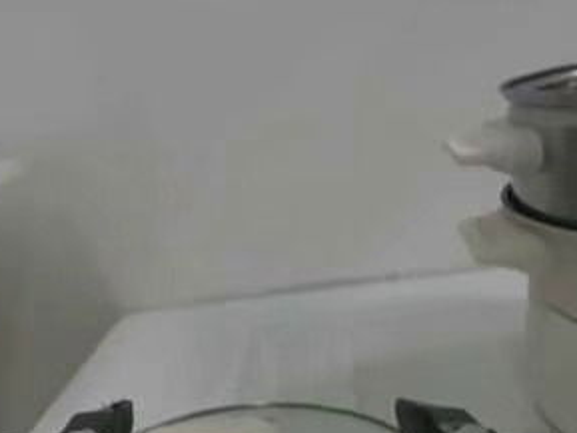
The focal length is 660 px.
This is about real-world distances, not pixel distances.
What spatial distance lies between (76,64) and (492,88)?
17.90 inches

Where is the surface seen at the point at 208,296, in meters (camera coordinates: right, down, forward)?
(-0.098, 0.097, 0.790)

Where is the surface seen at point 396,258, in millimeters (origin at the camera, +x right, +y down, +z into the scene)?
(122, 49, 767)

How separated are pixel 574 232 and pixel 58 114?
1.926 feet

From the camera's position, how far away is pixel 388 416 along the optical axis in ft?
1.570

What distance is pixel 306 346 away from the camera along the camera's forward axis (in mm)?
620

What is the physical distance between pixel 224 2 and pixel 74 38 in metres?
0.174

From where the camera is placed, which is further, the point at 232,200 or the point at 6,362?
the point at 6,362

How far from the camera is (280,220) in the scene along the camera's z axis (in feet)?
2.510

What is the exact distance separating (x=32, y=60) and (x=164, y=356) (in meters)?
0.374

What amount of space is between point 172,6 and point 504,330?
1.548ft

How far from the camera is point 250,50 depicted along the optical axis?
0.723 m

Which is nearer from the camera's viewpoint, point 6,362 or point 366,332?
point 366,332

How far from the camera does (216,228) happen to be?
2.529ft

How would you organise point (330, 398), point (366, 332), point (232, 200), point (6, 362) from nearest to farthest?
point (330, 398) < point (366, 332) < point (232, 200) < point (6, 362)

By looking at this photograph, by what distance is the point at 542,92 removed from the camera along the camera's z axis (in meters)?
0.370

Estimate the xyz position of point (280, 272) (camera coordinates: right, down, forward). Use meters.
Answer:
(-0.011, 0.067, 0.779)

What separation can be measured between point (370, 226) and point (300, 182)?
0.309 ft

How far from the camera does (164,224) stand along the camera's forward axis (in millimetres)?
773

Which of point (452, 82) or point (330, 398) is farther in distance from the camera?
point (452, 82)

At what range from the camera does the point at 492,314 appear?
63.0 cm

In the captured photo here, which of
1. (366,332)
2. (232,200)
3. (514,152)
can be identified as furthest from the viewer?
(232,200)

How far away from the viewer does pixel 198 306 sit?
77.3 centimetres
